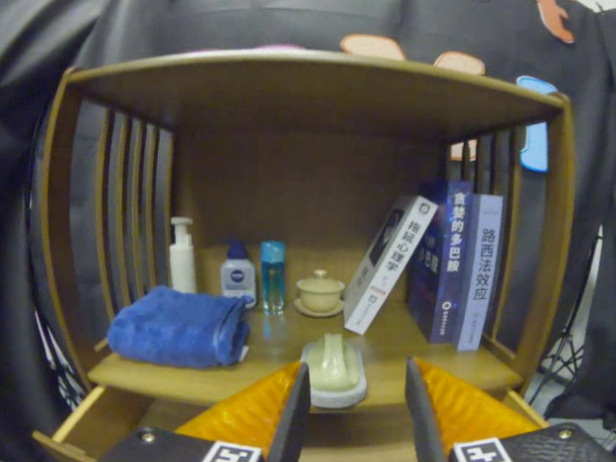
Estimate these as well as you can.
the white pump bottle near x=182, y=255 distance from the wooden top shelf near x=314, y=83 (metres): 0.391
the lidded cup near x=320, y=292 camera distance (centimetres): 52.7
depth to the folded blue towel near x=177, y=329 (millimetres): 362
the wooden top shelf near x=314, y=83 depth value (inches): 12.9
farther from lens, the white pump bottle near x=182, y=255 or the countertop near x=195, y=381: white pump bottle
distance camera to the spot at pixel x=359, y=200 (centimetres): 62.5
